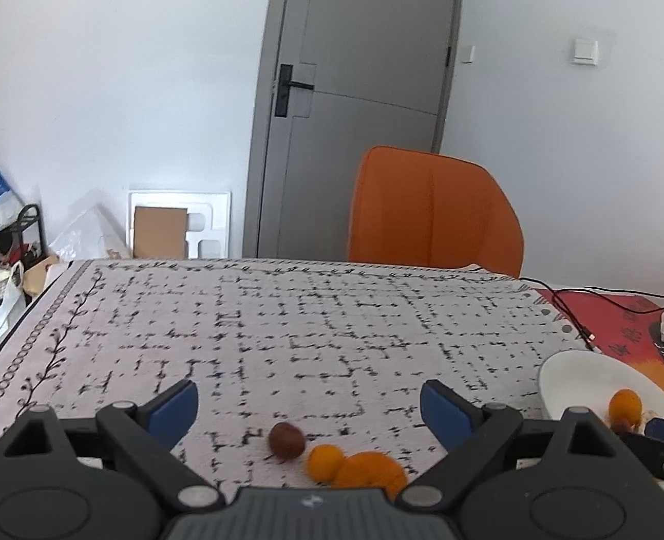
From the camera, how far is pixel (413,126) in metres? Answer in JSON. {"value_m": 1.68}
What distance separates pixel (442,147) from the camera in metres? Answer in JSON. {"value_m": 1.72}
Tell me how far into the scene pixel (219,13) sits, measured from the camera. Answer in metres. Answer in JSON. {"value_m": 1.29}
